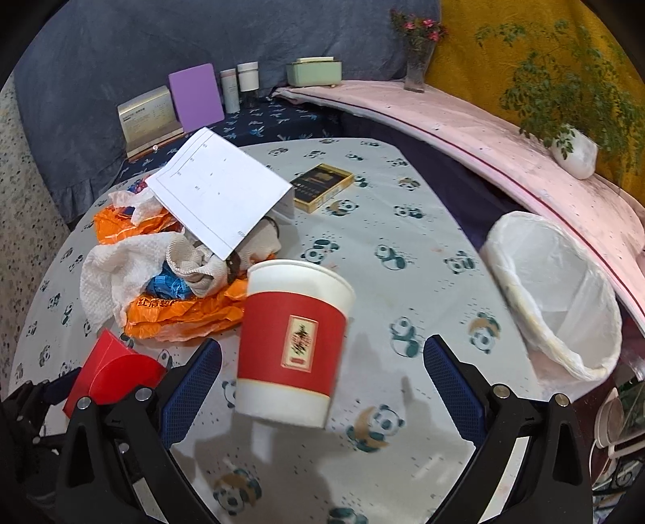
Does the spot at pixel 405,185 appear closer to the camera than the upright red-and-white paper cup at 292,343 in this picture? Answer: no
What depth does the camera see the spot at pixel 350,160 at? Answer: about 36.6 centimeters
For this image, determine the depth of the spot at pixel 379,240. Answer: about 24.3 centimeters
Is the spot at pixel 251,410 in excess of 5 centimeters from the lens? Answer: yes
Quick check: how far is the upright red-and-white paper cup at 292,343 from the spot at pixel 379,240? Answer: about 15.6 centimeters
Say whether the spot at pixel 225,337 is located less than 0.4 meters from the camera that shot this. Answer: yes
